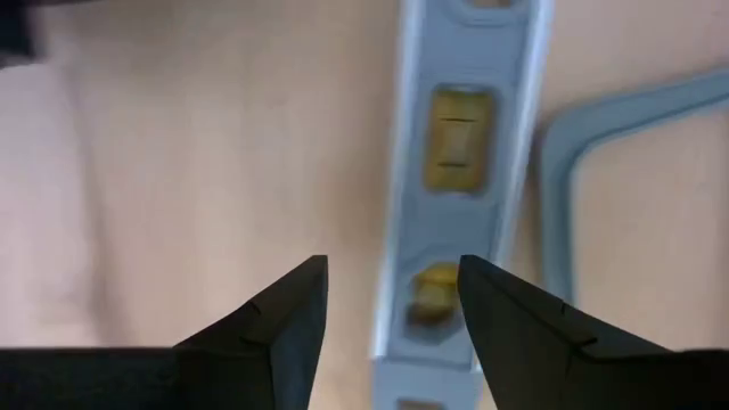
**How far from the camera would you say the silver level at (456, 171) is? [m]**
Around 0.12 meters.

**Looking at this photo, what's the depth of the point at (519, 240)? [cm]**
It's roughly 13 centimeters from the lens.

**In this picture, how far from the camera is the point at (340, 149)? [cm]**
Roughly 13 centimeters.

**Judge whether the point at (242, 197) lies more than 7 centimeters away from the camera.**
Yes.

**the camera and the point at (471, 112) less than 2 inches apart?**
No.

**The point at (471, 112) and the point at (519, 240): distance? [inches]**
That's roughly 2 inches.

